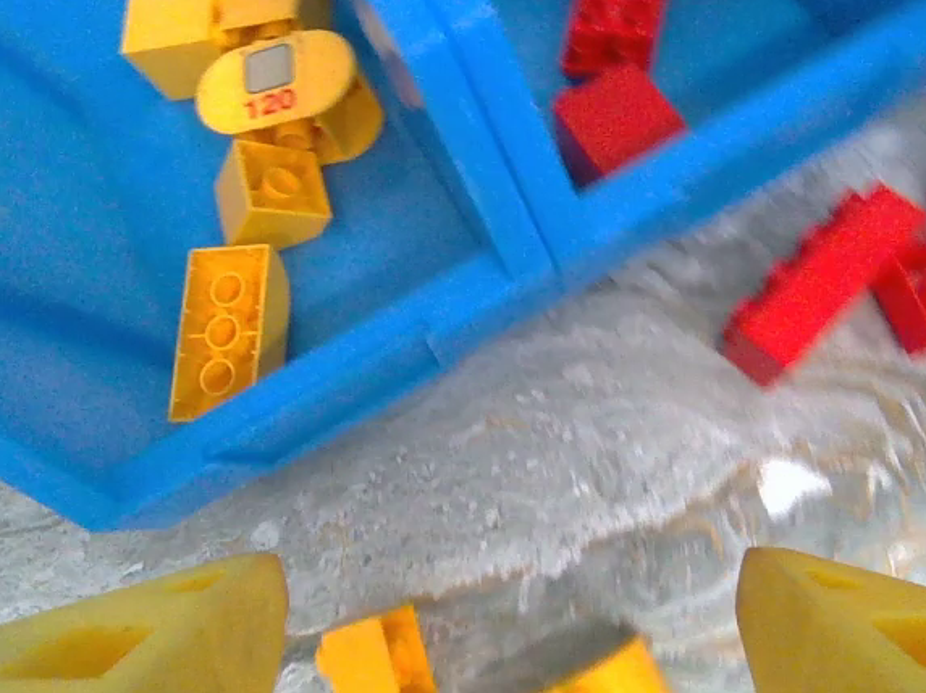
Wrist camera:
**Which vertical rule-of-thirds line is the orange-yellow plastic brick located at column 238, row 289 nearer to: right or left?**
left

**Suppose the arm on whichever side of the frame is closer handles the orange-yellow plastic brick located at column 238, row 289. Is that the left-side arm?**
yes

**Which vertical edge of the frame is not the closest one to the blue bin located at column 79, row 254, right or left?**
right

